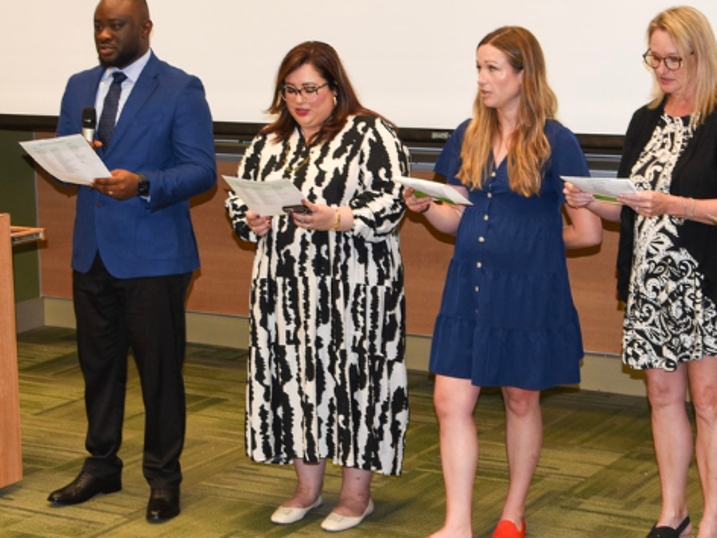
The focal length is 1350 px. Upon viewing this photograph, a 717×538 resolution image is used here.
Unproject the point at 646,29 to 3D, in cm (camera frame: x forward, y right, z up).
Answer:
(432, 92, 77)

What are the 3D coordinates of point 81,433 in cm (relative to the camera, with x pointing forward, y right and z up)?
(542, -111, -66)

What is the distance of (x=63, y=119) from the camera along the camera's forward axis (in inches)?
172

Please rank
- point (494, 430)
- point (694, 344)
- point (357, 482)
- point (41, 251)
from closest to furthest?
point (694, 344) < point (357, 482) < point (494, 430) < point (41, 251)

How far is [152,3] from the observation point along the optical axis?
532 cm

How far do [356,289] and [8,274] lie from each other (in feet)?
4.30

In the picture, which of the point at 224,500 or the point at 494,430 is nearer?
the point at 224,500

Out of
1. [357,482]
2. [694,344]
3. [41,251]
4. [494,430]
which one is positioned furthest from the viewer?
[41,251]

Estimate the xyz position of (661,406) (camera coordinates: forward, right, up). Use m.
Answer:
(3.77, 0.84, -0.38)

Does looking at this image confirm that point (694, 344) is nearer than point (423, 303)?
Yes

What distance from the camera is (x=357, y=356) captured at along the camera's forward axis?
13.3 feet

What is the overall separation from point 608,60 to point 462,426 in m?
1.35

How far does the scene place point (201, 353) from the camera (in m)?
6.78

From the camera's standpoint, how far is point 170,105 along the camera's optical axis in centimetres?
418

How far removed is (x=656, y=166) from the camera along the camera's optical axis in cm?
360

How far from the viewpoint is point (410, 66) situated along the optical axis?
4.78 metres

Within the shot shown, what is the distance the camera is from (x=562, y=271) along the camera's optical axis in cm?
383

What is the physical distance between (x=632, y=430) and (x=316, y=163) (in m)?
2.11

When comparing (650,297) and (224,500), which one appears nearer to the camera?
(650,297)

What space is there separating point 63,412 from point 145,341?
1.61 m

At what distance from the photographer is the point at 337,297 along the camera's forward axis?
403 cm

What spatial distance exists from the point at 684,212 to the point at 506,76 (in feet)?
2.00

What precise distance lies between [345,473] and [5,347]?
4.08 ft
